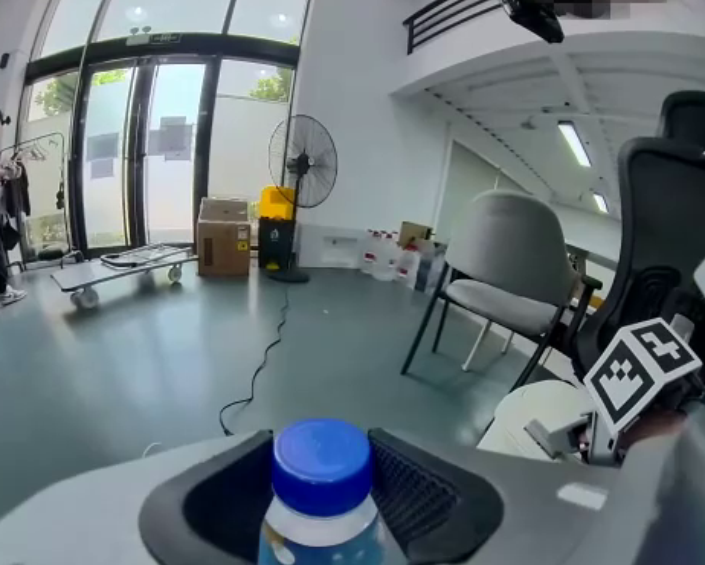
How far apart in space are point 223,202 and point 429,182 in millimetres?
2963

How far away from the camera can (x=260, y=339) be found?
41.91 inches

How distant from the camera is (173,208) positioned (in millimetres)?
2260

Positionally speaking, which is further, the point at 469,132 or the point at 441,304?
the point at 469,132

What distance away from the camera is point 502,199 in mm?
582

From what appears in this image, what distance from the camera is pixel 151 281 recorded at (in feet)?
4.98

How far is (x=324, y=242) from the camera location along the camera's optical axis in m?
2.85

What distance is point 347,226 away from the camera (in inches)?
119.38

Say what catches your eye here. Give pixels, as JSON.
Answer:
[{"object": "small bottle", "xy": [321, 553]}]

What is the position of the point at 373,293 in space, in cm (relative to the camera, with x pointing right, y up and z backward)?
(19.5, -10.5, -218.0)

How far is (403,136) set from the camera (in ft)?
10.11

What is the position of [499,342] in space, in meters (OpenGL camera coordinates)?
(1.122, -0.419, -1.585)

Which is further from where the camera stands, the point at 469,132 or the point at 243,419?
the point at 469,132

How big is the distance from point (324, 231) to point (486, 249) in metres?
2.32

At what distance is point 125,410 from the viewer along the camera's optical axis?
0.46m

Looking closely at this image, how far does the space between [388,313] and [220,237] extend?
5.198 ft

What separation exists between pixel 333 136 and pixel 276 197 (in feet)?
3.39

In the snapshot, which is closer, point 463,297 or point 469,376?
point 463,297
